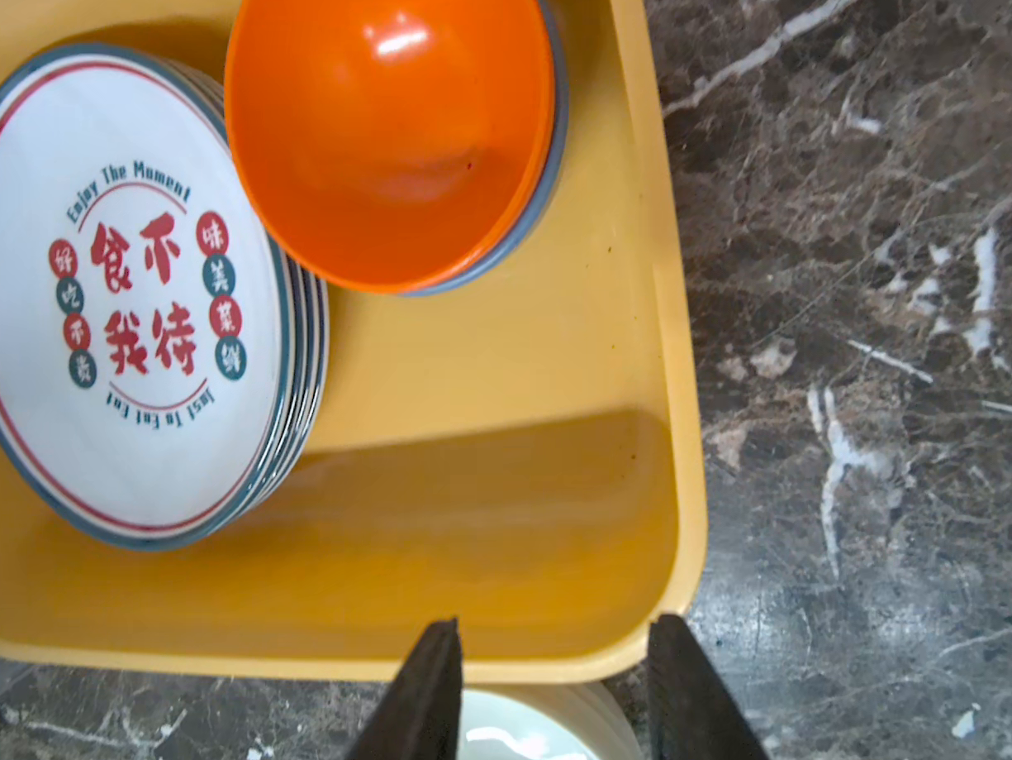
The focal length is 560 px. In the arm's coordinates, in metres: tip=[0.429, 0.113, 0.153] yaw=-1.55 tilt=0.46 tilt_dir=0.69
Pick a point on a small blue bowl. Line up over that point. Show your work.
Small blue bowl: at (525, 223)
Where the gripper would land: (647, 428)
Gap right in the image ~ -0.034 m
Gap up in the image ~ 0.073 m
Image right, in the arm's axes = (cos(yaw), sin(yaw)) = (cos(-1.55), sin(-1.55)) = (0.021, -1.000)
Image up, in the arm's axes = (-sin(yaw), cos(yaw)) = (1.000, 0.021)
Move = gap right * image right + gap up * image up = -0.034 * (0.021, -1.000) + 0.073 * (1.000, 0.021) = (0.072, 0.036) m
Goal = tip + move = (0.429, 0.113) + (0.072, 0.036) = (0.501, 0.149) m
Distance to move = sqrt(0.072**2 + 0.036**2) = 0.080 m
Lined up to begin with (within 0.02 m)? 0.080 >= 0.02, so no
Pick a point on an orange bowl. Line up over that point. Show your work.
Orange bowl: at (387, 58)
Where the gripper would land: (647, 428)
Gap right in the image ~ -0.089 m
Gap up in the image ~ 0.129 m
Image right, in the arm's axes = (cos(yaw), sin(yaw)) = (cos(-1.55), sin(-1.55)) = (0.021, -1.000)
Image up, in the arm's axes = (-sin(yaw), cos(yaw)) = (1.000, 0.021)
Move = gap right * image right + gap up * image up = -0.089 * (0.021, -1.000) + 0.129 * (1.000, 0.021) = (0.127, 0.092) m
Goal = tip + move = (0.429, 0.113) + (0.127, 0.092) = (0.556, 0.205) m
Distance to move = sqrt(0.127**2 + 0.092**2) = 0.157 m
Lined up to begin with (within 0.02 m)? 0.157 >= 0.02, so no
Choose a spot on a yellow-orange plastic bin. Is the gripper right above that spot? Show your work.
Yellow-orange plastic bin: at (492, 492)
Where the gripper would land: (647, 428)
Gap right in the image ~ -0.067 m
Gap up in the image ~ -0.033 m
Image right, in the arm's axes = (cos(yaw), sin(yaw)) = (cos(-1.55), sin(-1.55)) = (0.021, -1.000)
Image up, in the arm's axes = (-sin(yaw), cos(yaw)) = (1.000, 0.021)
Move = gap right * image right + gap up * image up = -0.067 * (0.021, -1.000) + (-0.033) * (1.000, 0.021) = (-0.034, 0.066) m
Goal = tip + move = (0.429, 0.113) + (-0.034, 0.066) = (0.395, 0.179) m
Distance to move = sqrt((-0.034)**2 + 0.066**2) = 0.074 m
Lined up (within 0.02 m)? 0.074 >= 0.02, so no
